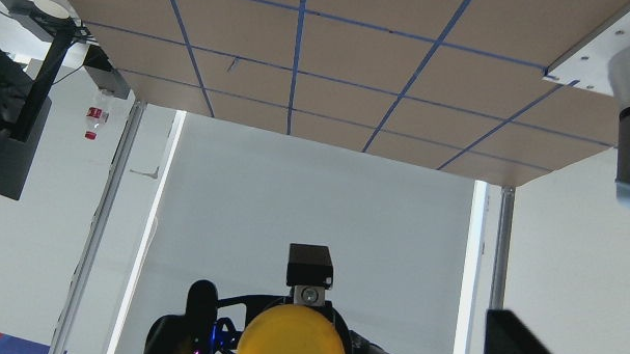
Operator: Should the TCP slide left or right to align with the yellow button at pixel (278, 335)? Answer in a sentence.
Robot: To reach the yellow button at pixel (278, 335), the hand has to go left.
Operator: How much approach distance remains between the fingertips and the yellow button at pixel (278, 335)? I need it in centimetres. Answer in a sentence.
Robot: In the gripper's forward direction, the gap from the tips to the yellow button at pixel (278, 335) measures 14.7 centimetres.
